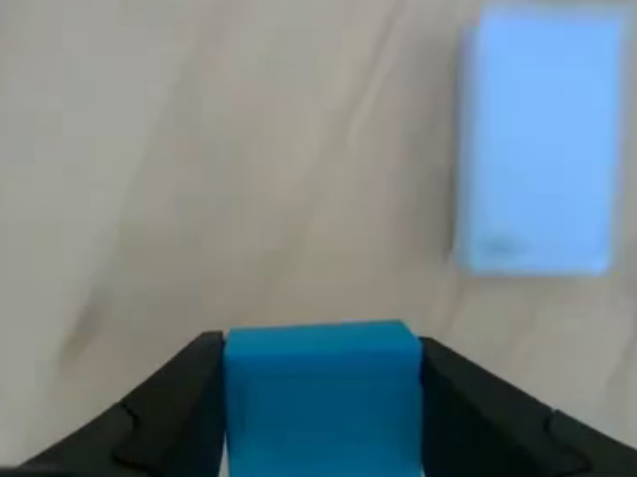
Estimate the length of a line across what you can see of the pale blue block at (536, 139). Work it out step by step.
Actual size ≈ 3.7 cm
Edges: (460, 136), (620, 143)
Size in pixels = √((620 − 460)² + (143 − 136)²) = 160 px
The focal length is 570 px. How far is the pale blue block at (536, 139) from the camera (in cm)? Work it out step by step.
Distance = focal length × actual size / size in pixels = 570 × 3.7 / 160 = 13.2 cm
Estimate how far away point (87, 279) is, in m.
0.15
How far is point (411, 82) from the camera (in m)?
0.15
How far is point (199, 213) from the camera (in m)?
0.15
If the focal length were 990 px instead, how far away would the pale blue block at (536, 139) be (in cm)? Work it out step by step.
Distance = focal length × actual size / size in pixels = 990 × 3.7 / 160 = 22.9 cm
